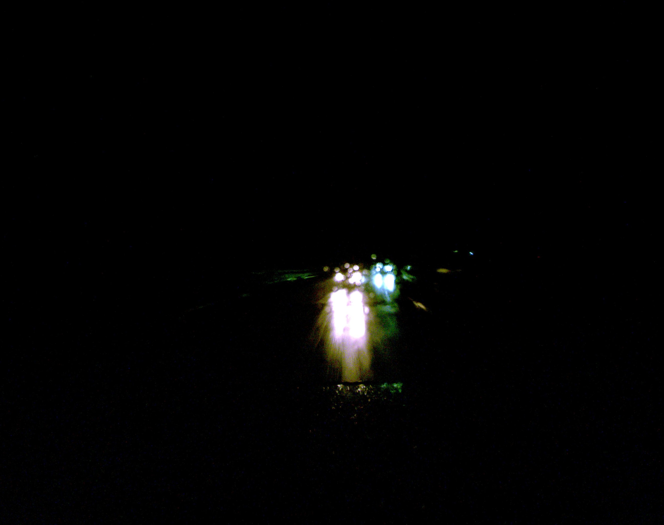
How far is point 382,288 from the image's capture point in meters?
14.6

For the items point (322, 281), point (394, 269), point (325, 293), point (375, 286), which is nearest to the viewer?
point (325, 293)

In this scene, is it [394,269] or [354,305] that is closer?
[354,305]

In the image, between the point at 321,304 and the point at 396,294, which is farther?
the point at 396,294

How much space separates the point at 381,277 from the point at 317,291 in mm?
10202

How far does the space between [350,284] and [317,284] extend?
278 centimetres

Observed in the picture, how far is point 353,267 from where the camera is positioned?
54.4ft

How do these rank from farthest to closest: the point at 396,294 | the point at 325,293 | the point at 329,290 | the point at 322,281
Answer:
the point at 322,281, the point at 329,290, the point at 325,293, the point at 396,294

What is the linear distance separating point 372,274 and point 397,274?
9.65 ft

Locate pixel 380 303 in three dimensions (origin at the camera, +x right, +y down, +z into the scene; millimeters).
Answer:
(1987, 1618, 9739)

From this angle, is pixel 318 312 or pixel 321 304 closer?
pixel 318 312

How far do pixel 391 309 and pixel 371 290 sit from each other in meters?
5.35

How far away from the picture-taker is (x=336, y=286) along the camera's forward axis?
51.1 feet

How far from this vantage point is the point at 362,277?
659 inches

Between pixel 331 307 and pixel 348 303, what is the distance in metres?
1.09

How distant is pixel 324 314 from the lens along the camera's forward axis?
775 cm

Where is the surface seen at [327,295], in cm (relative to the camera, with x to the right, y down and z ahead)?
(-33, 163, 1244)

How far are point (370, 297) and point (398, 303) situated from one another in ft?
6.52

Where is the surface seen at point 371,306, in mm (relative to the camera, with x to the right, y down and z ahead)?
(1537, 1639, 9340)

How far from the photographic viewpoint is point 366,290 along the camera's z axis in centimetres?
1429

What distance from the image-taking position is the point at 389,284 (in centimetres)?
1684

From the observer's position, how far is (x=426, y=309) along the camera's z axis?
25.9ft

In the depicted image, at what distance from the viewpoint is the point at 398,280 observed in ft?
61.9
